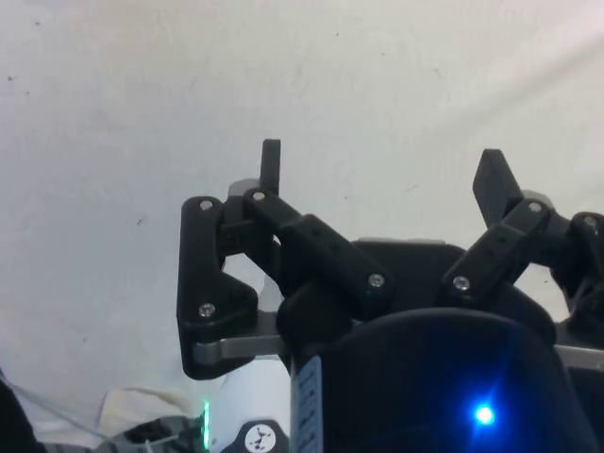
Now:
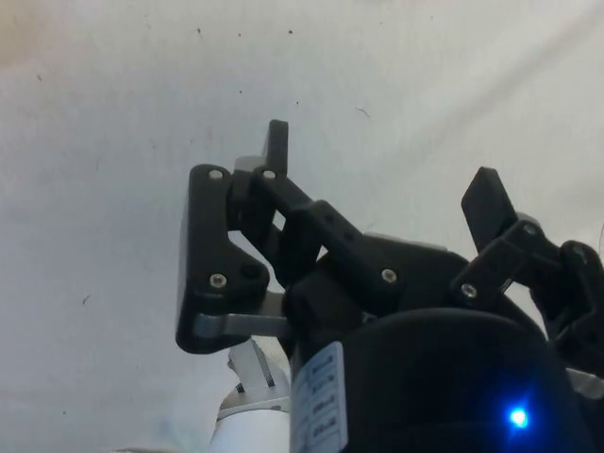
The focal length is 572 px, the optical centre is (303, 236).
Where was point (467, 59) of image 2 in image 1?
[536, 39]
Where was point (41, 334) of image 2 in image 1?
[89, 250]
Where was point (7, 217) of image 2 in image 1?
[94, 122]
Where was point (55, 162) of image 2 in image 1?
[155, 75]
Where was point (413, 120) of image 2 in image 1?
[478, 88]
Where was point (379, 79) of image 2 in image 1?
[459, 44]
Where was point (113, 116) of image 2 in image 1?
[220, 38]
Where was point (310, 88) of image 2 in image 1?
[399, 41]
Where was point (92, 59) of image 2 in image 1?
out of view
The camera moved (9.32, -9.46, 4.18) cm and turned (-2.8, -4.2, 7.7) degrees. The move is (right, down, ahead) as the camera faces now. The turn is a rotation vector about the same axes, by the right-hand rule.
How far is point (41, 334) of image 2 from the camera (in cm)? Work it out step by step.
In image 1: (89, 250)
Lens distortion: small
With the camera's turn undone = (89, 250) rotated by (2.8, 4.2, -7.7) degrees = (138, 247)
Disparity in x = 138 - 41 = 97 px
Pixels from centre = 138 - 303 = -165 px
Depth = (focal length * move right - pixels from centre * move ahead) / disparity = (572 * 9.32 - (-165) * 4.18) / 97 = (5331.04 - (-689.7)) / 97 = 6020.74 / 97 = 62.1 cm
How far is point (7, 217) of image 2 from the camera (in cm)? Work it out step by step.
In image 1: (94, 122)
Lens distortion: small
With the camera's turn undone = (94, 122) rotated by (2.8, 4.2, -7.7) degrees = (124, 122)
Disparity in x = 124 - 7 = 117 px
Pixels from centre = 124 - 303 = -179 px
Depth = (focal length * move right - pixels from centre * move ahead) / disparity = (572 * 9.32 - (-179) * 4.18) / 117 = (5331.04 - (-748.22)) / 117 = 6079.26 / 117 = 52.0 cm
